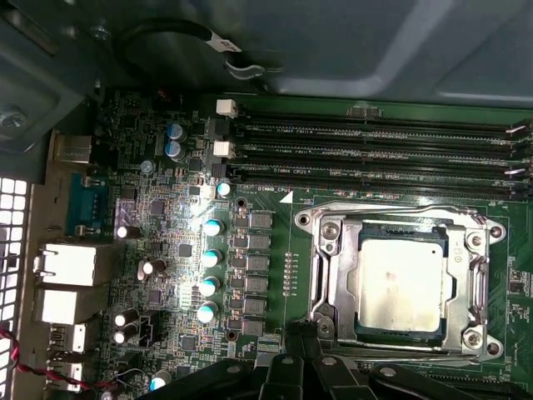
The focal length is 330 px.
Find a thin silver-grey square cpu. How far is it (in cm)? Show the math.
Position in the image: (399, 283)
Endpoints: (401, 240), (401, 331)
Apparent size = 331 - 240 = 91 px
Actual size ≈ 4.2 cm
Distance from the camera = focal length * actual size / apparent size = 330 * 4.2 / 91 = 15.2 cm
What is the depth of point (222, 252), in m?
0.166
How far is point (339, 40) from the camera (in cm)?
12.7
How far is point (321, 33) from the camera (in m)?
0.123
